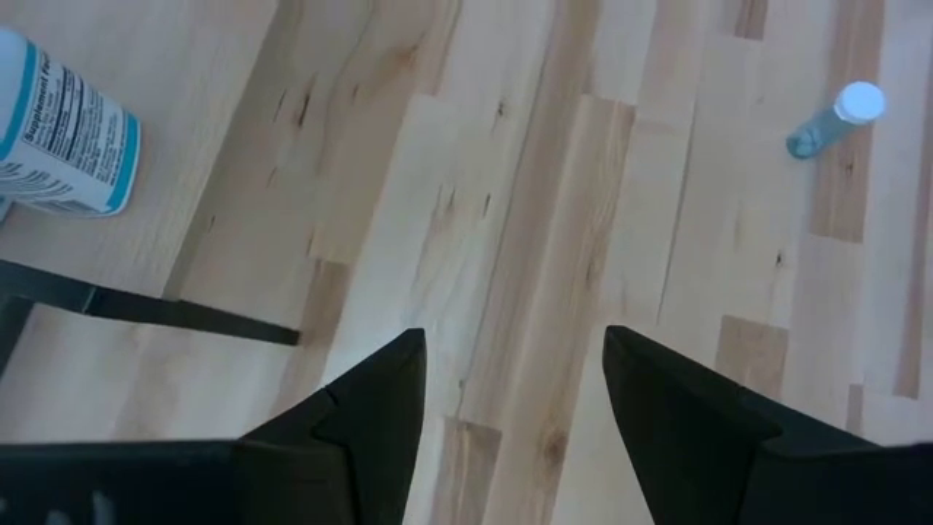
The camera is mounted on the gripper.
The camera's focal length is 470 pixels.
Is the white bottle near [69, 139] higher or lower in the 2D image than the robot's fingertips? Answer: The white bottle near [69, 139] is higher in the 2D image.
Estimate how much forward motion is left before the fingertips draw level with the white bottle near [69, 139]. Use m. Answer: About 0.081 m, forward only.
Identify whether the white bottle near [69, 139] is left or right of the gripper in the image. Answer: I'm going with left.
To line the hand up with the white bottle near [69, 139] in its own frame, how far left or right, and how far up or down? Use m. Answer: Go 0.158 m to the left and 0.041 m up.
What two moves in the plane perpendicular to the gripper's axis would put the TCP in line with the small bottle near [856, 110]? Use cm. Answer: To center the small bottle near [856, 110] on the tool axis, the gripper moves 23.4 cm to the right and 4.8 cm up.
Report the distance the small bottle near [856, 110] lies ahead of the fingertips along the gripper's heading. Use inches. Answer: The small bottle near [856, 110]: 8.6 in.
